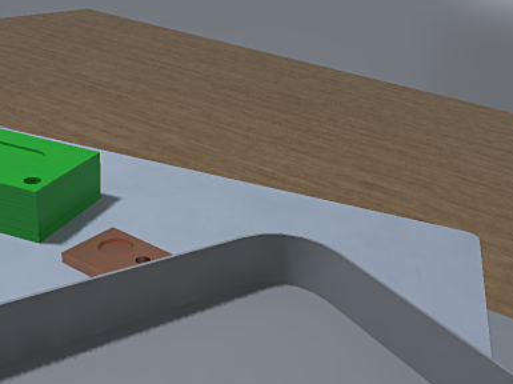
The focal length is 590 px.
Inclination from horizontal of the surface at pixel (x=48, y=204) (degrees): 90
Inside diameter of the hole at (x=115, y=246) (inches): 1.3
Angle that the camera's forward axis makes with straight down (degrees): 64
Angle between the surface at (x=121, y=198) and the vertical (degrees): 90
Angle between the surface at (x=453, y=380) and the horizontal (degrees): 90
